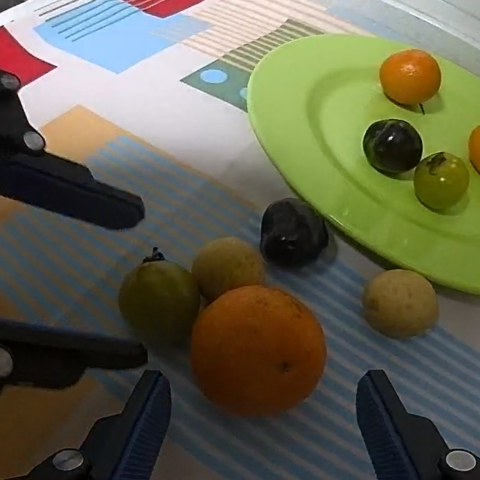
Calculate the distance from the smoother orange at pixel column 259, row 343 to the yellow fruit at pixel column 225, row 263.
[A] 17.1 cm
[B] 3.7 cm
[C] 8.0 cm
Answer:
[B]
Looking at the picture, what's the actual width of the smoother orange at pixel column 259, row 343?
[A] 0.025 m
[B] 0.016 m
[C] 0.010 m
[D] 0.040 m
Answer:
[D]
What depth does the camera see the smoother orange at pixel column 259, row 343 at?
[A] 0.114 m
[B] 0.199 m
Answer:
[A]
